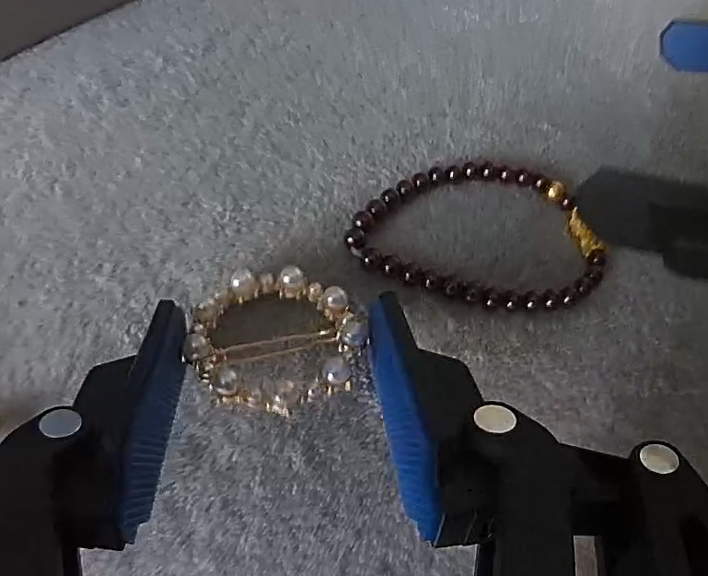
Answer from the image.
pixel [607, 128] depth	0.18 metres
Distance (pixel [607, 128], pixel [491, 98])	0.04 metres
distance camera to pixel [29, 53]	0.17 metres
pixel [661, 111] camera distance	0.19 metres
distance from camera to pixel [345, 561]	0.11 metres
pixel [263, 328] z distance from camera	0.13 metres
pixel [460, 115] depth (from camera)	0.17 metres
